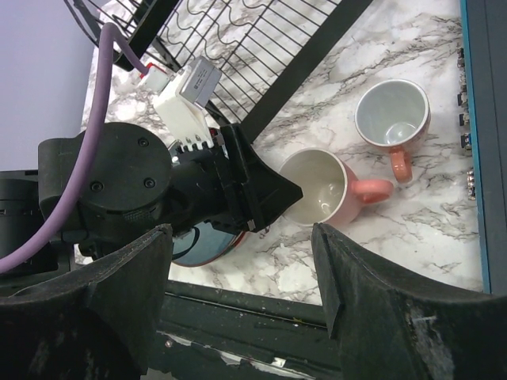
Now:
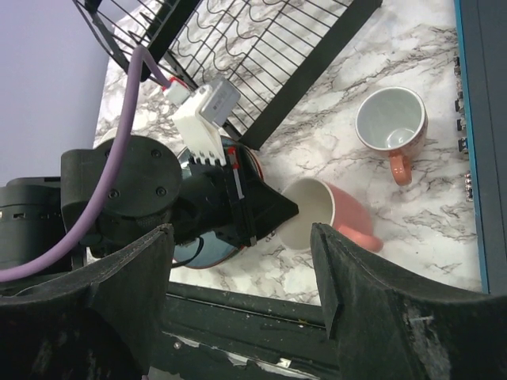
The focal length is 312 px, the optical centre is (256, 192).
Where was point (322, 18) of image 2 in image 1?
[318, 5]
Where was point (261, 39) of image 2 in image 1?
[254, 27]
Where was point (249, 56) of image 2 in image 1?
[242, 44]
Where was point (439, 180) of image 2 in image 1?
[439, 176]
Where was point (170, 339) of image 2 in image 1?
[161, 337]
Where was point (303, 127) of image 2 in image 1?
[298, 120]
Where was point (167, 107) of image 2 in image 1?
[156, 97]
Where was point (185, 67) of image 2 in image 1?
[175, 55]
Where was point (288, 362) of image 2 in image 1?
[283, 361]
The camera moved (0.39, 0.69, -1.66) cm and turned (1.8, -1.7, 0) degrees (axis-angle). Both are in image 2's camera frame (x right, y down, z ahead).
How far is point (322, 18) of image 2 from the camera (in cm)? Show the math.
In image 1: (318, 5)
Lens distortion: small
Corrected for the turn = (318, 5) rotated by (-1.8, 1.7, 0) degrees = (326, 17)
Shift in x = 326 - 322 = 4 px, too small to triangulate
Depth by eye: about 49.5 cm
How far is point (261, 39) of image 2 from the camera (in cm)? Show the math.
In image 1: (254, 27)
Lens distortion: small
Corrected for the turn = (254, 27) rotated by (-1.8, 1.7, 0) degrees = (263, 39)
Shift in x = 263 - 261 = 2 px, too small to triangulate
Depth by eye: about 56.0 cm
